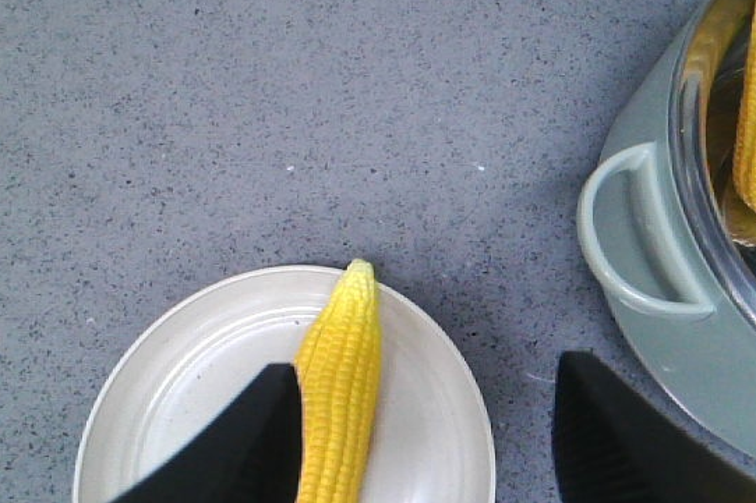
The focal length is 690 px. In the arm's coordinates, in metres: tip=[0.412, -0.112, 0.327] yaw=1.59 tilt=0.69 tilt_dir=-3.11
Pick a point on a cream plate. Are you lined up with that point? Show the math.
Cream plate: at (428, 492)
Going straight down, the gripper lands at: (415, 434)
Error right in the image ≈ 0.006 m
Error up in the image ≈ -0.028 m
Image right, in the arm's axes = (cos(yaw), sin(yaw)) = (cos(1.59), sin(1.59)) = (-0.019, 1.000)
Image up, in the arm's axes = (-sin(yaw), cos(yaw)) = (-1.000, -0.019)
Move = error right × image right + error up × image up = 0.006 × (-0.019, 1.000) + (-0.028) × (-1.000, -0.019) = (0.028, 0.007) m
Goal = tip + move = (0.412, -0.112) + (0.028, 0.007) = (0.440, -0.105) m
Length of the move = √(0.028² + 0.007²) = 0.029 m
Lined up (within 0.02 m)? 0.029 ≥ 0.02, so no
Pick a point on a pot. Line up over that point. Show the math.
Pot: at (735, 328)
Going straight down, the gripper lands at: (415, 434)
Error right in the image ≈ 0.116 m
Error up in the image ≈ 0.036 m
Image right, in the arm's axes = (cos(yaw), sin(yaw)) = (cos(1.59), sin(1.59)) = (-0.019, 1.000)
Image up, in the arm's axes = (-sin(yaw), cos(yaw)) = (-1.000, -0.019)
Move = error right × image right + error up × image up = 0.116 × (-0.019, 1.000) + 0.036 × (-1.000, -0.019) = (-0.038, 0.115) m
Goal = tip + move = (0.412, -0.112) + (-0.038, 0.115) = (0.374, 0.003) m
Length of the move = √((-0.038)² + 0.115²) = 0.121 m
Lined up already (within 0.02 m)? 0.121 ≥ 0.02, so no
